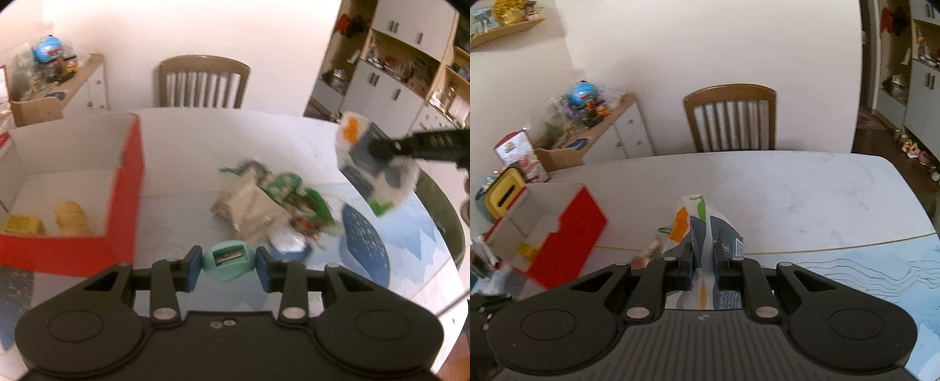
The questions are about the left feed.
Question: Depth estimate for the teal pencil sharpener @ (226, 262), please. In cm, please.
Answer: About 12.6 centimeters from the camera.

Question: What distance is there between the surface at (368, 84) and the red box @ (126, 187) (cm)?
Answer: I get 275.3 centimeters.

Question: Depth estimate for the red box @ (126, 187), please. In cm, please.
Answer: 22.4 centimeters or so.

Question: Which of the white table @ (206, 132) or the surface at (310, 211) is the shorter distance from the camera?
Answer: The surface at (310, 211), I think.

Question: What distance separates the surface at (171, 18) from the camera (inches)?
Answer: The camera is 28.0 inches from the surface at (171, 18).

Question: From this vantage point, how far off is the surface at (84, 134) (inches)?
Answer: 10.6 inches or so.

